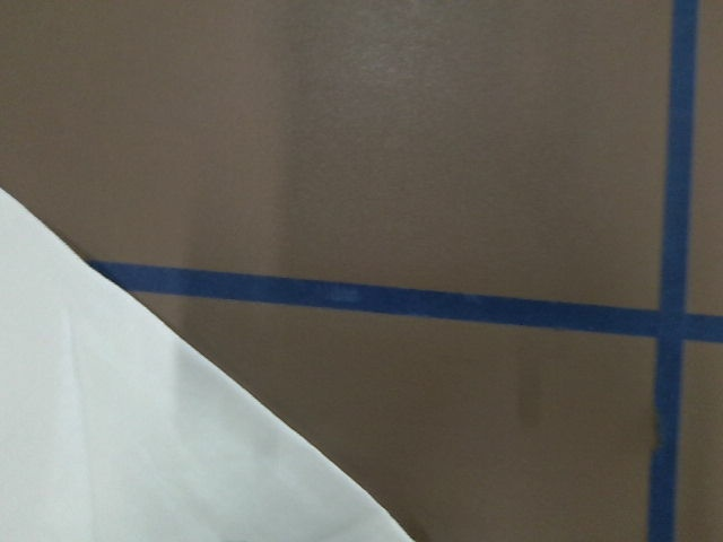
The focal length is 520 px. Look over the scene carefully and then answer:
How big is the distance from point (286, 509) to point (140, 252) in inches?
4.25

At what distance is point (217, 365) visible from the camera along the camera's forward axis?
19.1 centimetres

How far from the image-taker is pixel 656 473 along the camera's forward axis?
0.190 m

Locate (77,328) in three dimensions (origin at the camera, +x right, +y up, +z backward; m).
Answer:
(-0.105, -0.022, -0.191)

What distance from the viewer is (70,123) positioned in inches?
7.72

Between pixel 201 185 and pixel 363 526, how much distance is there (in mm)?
138

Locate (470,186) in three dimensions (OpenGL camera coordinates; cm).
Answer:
(4.0, 3.1, -19.6)

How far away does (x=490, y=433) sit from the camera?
0.190 m

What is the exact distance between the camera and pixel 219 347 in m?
0.192

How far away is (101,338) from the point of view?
19.1cm

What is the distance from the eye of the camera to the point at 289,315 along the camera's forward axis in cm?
19.3

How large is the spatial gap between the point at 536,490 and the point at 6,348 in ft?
0.656

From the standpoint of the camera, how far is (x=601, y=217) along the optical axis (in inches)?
7.68

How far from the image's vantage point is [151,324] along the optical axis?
191mm

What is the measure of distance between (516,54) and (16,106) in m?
0.190

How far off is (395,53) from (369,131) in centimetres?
3.2

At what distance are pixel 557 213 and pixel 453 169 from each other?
4.2cm

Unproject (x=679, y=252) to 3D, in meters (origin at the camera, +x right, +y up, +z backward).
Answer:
(0.118, 0.006, -0.194)
